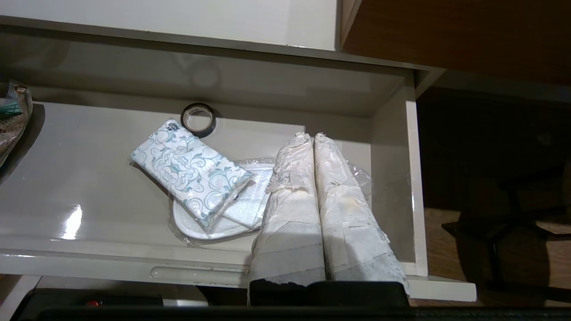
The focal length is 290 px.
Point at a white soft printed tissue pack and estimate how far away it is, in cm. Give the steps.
Location: (203, 179)
Edge pixels: (169, 192), (208, 146)
Span in the image = √((208 − 169)² + (192 − 146)²) = 60 px
True span ≈ 9.3 cm
Depth = focal length × true span / span in the image = 290 × 9.3 / 60 = 45.0 cm
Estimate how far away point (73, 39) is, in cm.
38.3
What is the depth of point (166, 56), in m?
0.404
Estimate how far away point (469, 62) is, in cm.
35.4
